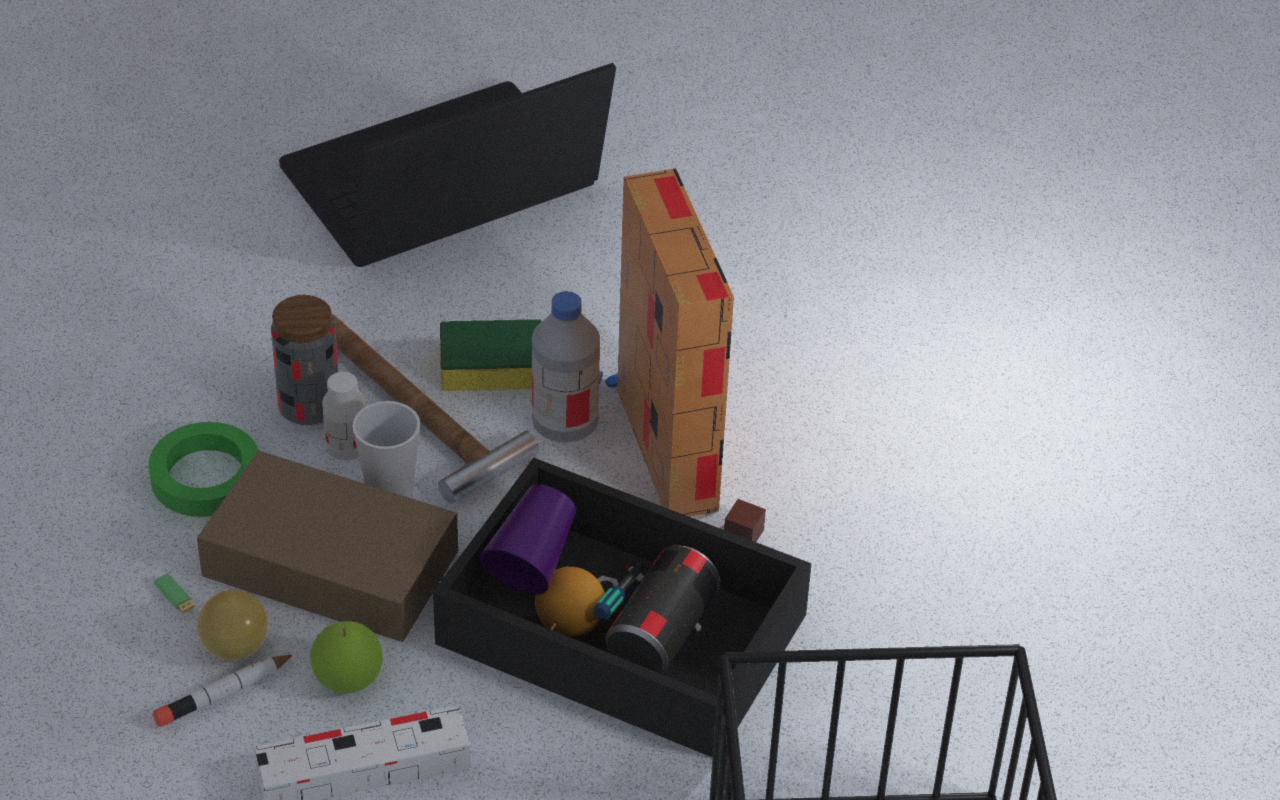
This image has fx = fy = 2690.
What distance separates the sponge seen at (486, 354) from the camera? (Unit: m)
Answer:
2.81
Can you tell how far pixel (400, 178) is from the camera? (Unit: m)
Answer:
2.87
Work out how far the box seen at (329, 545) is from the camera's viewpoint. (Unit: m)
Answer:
2.59
